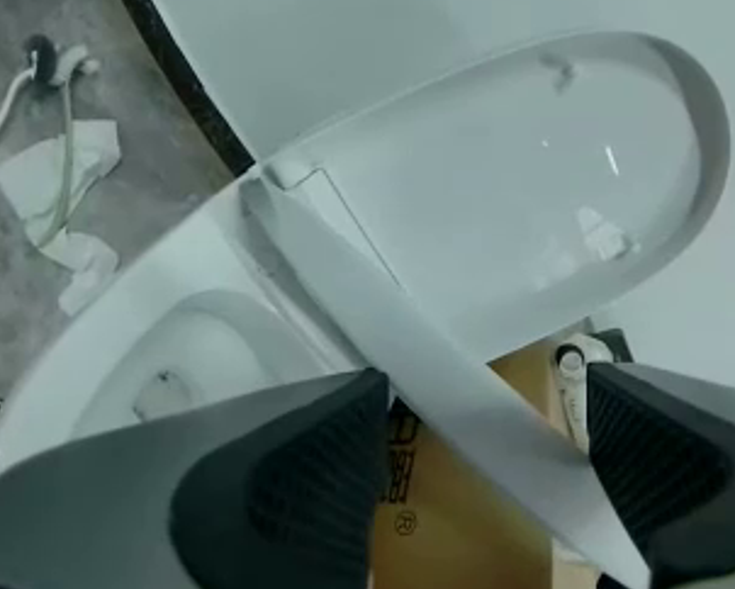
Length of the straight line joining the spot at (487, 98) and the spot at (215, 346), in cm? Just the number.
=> 48.4
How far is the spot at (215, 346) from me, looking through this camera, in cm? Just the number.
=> 54.3
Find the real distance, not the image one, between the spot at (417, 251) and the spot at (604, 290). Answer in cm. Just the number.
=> 26.5
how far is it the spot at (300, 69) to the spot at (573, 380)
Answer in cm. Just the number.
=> 75.5
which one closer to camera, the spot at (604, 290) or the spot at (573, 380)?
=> spot at (604, 290)
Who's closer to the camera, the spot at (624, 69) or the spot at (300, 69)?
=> spot at (624, 69)
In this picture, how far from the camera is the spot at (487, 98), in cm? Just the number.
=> 34.7
